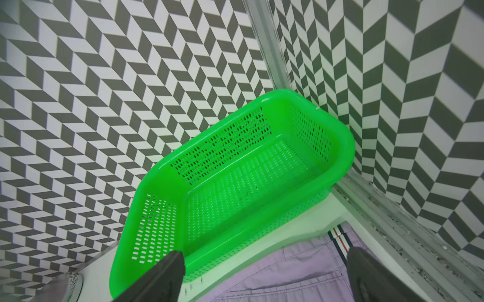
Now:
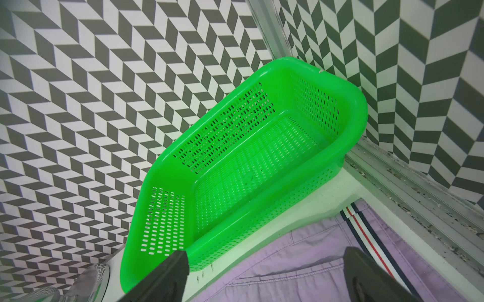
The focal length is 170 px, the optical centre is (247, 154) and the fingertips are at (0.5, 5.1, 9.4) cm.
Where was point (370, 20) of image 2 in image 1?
[359, 78]
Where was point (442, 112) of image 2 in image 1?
[411, 157]
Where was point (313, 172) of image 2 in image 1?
[308, 194]
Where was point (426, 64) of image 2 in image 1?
[400, 119]
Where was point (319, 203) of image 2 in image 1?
[309, 223]
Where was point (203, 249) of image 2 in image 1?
[200, 260]
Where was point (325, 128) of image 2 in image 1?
[317, 155]
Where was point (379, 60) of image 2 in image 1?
[364, 108]
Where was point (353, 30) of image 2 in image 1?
[346, 82]
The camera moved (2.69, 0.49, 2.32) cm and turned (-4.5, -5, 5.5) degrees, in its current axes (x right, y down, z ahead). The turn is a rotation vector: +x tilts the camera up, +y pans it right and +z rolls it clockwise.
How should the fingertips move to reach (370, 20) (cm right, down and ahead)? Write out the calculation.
Match in image 1: (359, 78)
Lens distortion: small, but non-square pixels can throw off triangulation
Estimated depth ≈ 17.3 cm
Right of the camera ≈ 12.5 cm
Down from the camera ≈ -12.8 cm
Offset = (right, down, depth) - fingertips = (12.5, -12.8, 17.3) - (0.5, 5.1, 9.4) = (12.0, -17.9, 7.9) cm
Between the fingers? no
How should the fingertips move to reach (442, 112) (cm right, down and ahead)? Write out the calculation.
Match in image 1: (411, 157)
Lens distortion: small, but non-square pixels can throw off triangulation
Estimated depth ≈ 16.5 cm
Right of the camera ≈ 19.1 cm
Down from the camera ≈ -3.9 cm
Offset = (right, down, depth) - fingertips = (19.1, -3.9, 16.5) - (0.5, 5.1, 9.4) = (18.6, -9.0, 7.1) cm
Between the fingers? no
